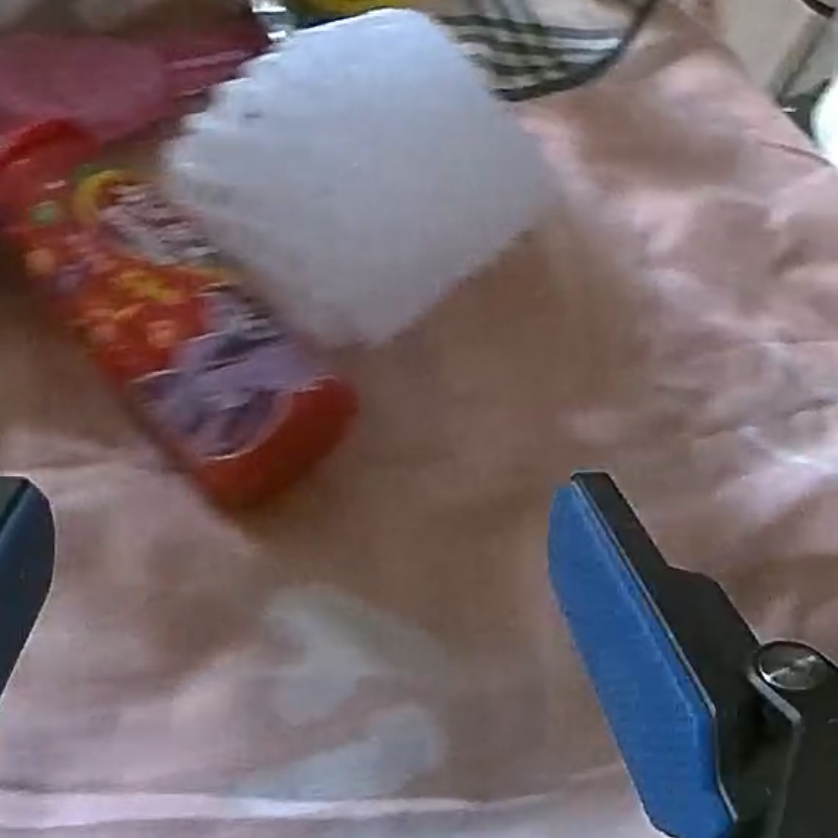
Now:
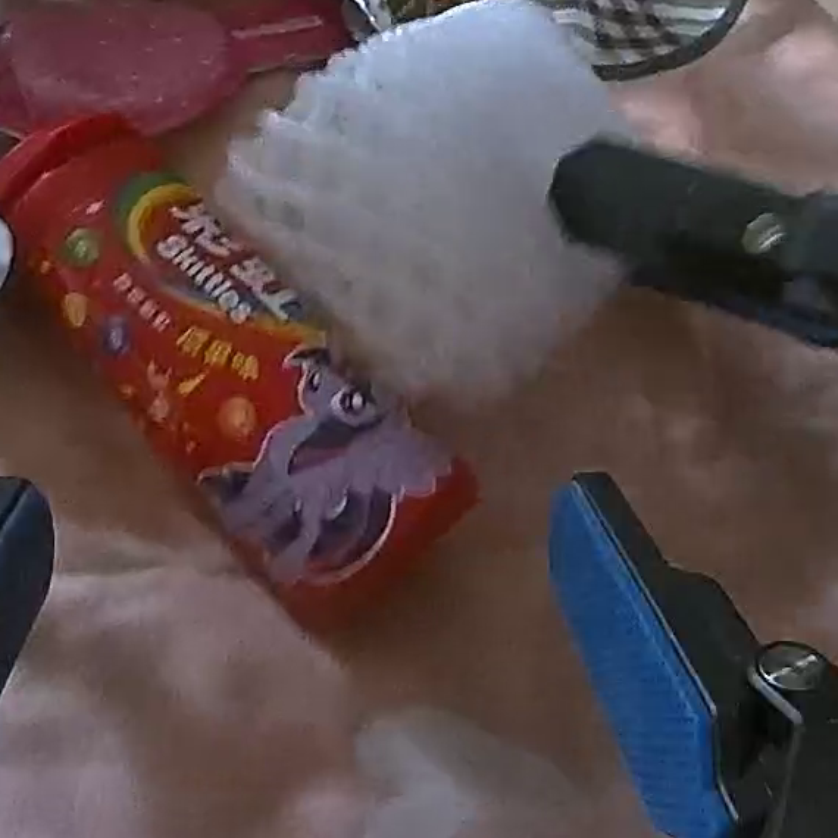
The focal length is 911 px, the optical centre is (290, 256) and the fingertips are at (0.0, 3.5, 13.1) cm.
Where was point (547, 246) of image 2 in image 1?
[435, 221]
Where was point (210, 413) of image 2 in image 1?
[141, 333]
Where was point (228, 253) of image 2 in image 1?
[159, 218]
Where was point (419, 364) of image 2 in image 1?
[310, 300]
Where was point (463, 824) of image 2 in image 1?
[357, 685]
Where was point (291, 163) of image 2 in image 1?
[214, 154]
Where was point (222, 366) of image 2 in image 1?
[151, 298]
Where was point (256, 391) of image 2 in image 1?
[178, 315]
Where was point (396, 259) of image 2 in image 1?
[300, 225]
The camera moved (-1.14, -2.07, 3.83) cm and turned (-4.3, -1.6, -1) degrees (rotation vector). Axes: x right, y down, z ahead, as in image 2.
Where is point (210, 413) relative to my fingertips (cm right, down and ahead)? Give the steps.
Match in image 1: (141, 333)
Lens distortion: small
With the camera's turn undone = (141, 333) rotated by (4.3, 1.6, 1) degrees = (167, 262)
Shift in y = 262 - 413 = -151 px
Pixels from centre = 262 - 256 = 6 px
Depth = (focal length * move down - pixels from centre * move ahead) / shift = (911 * (-2.07) - 6 * 3.83) / (-151) = (-1885.77 - 22.98) / (-151) = -1908.75 / (-151) = 12.6 cm
Right of the camera = (x - centre x) * depth / focal length = (210 - 290) * 12.6 / 911 = -1.1 cm
Down from the camera = (y - centre y) * depth / focal length = (413 - 256) * 12.6 / 911 = 2.2 cm
From the fingertips = (right, down, depth) - fingertips = (-1.1, 2.2, 12.6) - (0.0, 3.5, 13.1) = (-1.1, -1.3, -0.5) cm
If I closed now, would that point be between the fingertips? maybe
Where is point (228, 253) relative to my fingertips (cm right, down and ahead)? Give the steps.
Match in image 1: (159, 218)
Lens distortion: small
With the camera's turn undone = (159, 218) rotated by (4.3, 1.6, 1) degrees = (185, 147)
Shift in y = 147 - 253 = -106 px
Pixels from centre = 147 - 256 = -109 px
Depth = (focal length * move down - pixels from centre * move ahead) / shift = (911 * (-2.07) - (-109) * 3.83) / (-106) = (-1885.77 - (-417.47)) / (-106) = -1468.3 / (-106) = 13.9 cm
Right of the camera = (x - centre x) * depth / focal length = (228 - 290) * 13.9 / 911 = -0.9 cm
Down from the camera = (y - centre y) * depth / focal length = (253 - 256) * 13.9 / 911 = 0.0 cm
From the fingertips = (right, down, depth) - fingertips = (-0.9, 0.0, 13.9) - (0.0, 3.5, 13.1) = (-0.9, -3.5, 0.8) cm
If I closed now, would that point be between the fingertips? no
